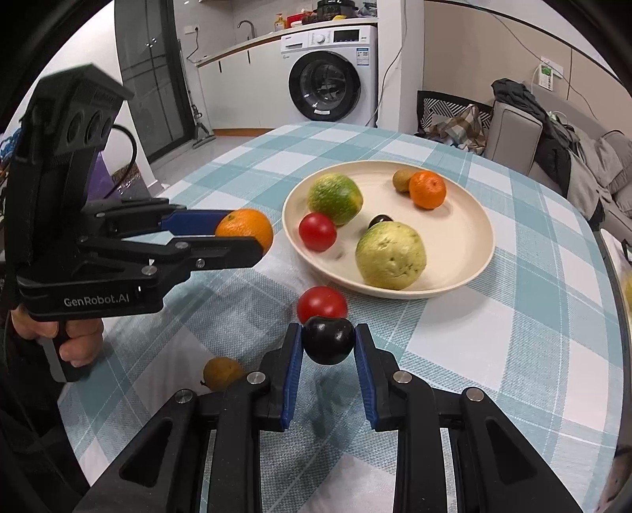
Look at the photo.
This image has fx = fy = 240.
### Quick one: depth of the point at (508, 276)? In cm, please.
It's 17.9 cm away.

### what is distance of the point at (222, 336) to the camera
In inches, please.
The camera is 6.4 in from the point at (222, 336).

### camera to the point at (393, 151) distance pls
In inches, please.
Its depth is about 14.1 in.

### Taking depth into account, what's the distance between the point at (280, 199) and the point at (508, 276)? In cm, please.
I get 25.9 cm.

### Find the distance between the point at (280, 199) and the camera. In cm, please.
It's about 27.3 cm away.

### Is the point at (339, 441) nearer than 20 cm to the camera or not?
Yes

